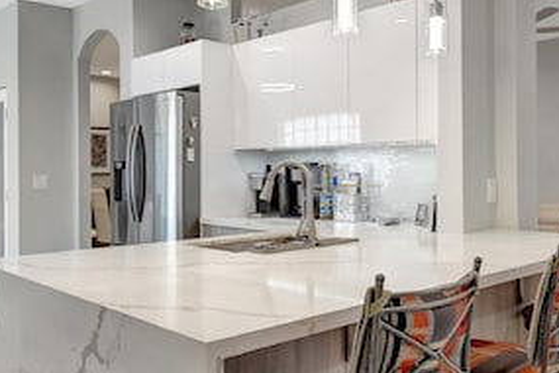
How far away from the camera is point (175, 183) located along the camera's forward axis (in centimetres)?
437

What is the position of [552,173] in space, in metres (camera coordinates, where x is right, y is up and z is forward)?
(3.53, 0.18, 8.29)

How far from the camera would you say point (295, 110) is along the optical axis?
4.15 metres

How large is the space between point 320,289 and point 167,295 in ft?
1.33

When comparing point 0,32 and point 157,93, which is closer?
point 157,93

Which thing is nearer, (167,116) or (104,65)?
(167,116)

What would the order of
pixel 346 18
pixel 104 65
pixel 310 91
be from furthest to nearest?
1. pixel 104 65
2. pixel 310 91
3. pixel 346 18

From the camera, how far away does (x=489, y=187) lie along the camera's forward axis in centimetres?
327

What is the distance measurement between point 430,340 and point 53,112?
16.8 feet

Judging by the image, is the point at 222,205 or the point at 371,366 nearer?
the point at 371,366

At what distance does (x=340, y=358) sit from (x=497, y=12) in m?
2.19

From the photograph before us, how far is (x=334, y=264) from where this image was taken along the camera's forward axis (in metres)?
2.16

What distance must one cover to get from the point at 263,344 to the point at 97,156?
7.54 m

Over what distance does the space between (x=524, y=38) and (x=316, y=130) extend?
4.35ft

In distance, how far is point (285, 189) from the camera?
4586 millimetres

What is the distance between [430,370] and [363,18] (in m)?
2.73

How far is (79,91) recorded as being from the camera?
5782 mm

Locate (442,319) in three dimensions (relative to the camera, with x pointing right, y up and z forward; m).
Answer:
(0.34, -0.27, 1.33)

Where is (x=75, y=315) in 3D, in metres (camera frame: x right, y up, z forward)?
(-0.55, -0.34, 1.68)

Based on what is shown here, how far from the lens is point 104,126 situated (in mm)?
8495

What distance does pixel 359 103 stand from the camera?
147 inches

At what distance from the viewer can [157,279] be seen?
1847mm

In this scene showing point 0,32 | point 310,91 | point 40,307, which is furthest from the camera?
point 0,32
